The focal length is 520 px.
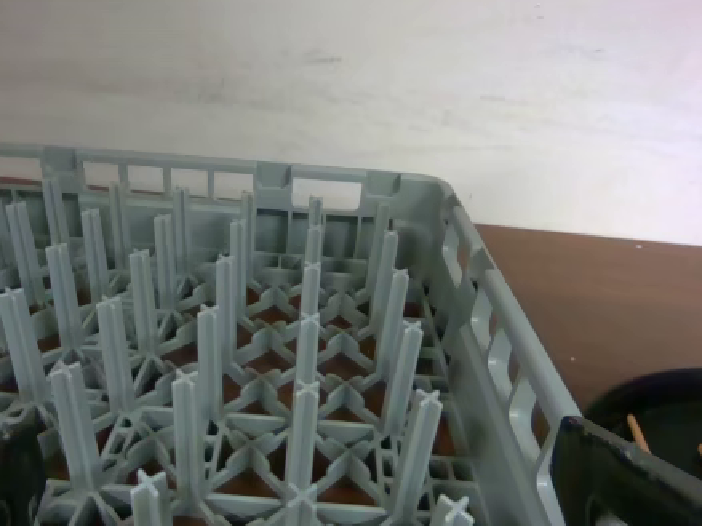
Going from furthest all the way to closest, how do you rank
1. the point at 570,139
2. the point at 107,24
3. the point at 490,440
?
the point at 570,139 → the point at 107,24 → the point at 490,440

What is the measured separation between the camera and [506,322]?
28.2 cm

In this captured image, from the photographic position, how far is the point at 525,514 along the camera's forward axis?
23.3 centimetres

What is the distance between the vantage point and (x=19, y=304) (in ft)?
0.859

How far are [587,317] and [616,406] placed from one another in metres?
0.132

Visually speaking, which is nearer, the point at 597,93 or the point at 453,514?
the point at 453,514

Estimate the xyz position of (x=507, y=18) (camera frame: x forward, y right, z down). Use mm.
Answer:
(537, 156, -246)

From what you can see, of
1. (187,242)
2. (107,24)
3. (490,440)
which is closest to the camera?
(490,440)

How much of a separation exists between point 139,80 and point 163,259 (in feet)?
0.901

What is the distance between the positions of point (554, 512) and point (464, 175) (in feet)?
1.472

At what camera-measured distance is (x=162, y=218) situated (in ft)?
1.349

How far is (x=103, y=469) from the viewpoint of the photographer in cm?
26.1

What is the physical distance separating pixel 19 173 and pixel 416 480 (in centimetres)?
42.4

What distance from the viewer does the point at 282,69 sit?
22.05 inches

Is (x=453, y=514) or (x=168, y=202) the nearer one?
(x=453, y=514)

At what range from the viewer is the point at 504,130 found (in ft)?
1.937

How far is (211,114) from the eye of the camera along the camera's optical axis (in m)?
0.582

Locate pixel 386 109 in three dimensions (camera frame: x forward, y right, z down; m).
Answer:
(0.580, 0.038, -0.170)

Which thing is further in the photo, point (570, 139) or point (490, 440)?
point (570, 139)

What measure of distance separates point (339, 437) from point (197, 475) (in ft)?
0.293

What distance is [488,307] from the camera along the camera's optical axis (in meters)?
0.316

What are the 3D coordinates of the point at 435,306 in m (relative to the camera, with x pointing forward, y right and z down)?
(0.424, 0.067, 0.034)

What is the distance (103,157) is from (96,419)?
0.248 m
